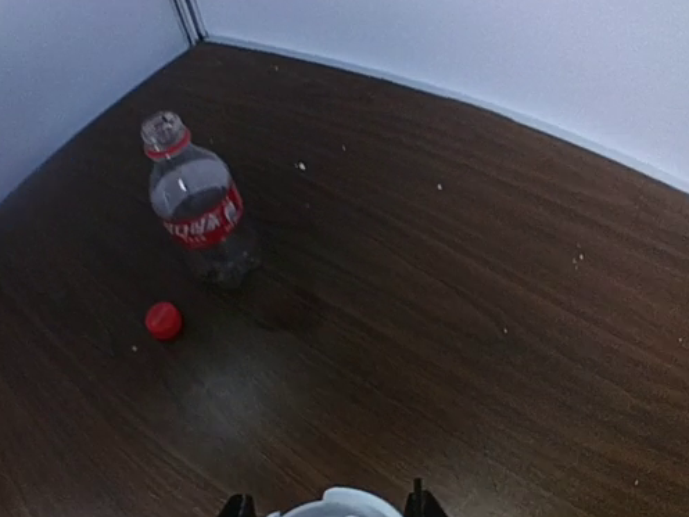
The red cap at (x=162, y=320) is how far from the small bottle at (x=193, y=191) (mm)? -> 121 mm.
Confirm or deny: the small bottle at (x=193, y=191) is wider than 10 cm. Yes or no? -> No.
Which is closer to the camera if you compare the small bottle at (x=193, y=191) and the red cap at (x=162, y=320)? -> The small bottle.
